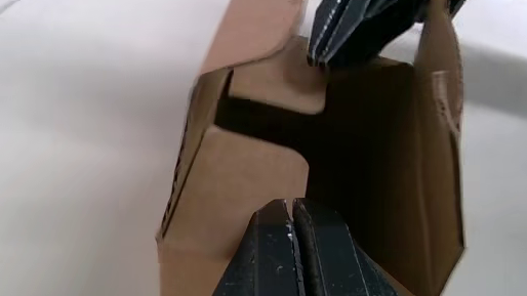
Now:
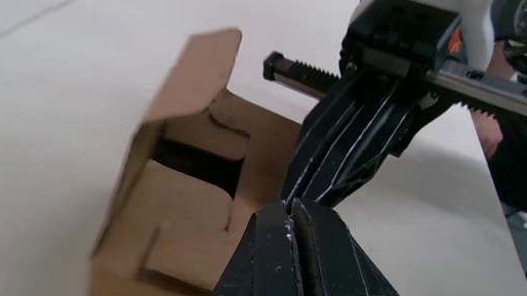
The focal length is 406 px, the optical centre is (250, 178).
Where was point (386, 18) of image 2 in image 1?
out of view
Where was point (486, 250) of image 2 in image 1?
out of view
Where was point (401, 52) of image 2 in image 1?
out of view
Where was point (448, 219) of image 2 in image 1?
out of view
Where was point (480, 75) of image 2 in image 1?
out of view
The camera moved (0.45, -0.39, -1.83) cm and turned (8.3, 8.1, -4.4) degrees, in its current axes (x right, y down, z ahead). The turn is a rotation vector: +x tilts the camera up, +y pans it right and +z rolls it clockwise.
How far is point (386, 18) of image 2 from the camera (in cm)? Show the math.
Same point in image 1: out of view, so can't triangulate
Depth by eye ≈ 15.4 cm
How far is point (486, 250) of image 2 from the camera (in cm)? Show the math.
Same point in image 1: out of view, so can't triangulate
Depth by eye ≈ 28.0 cm
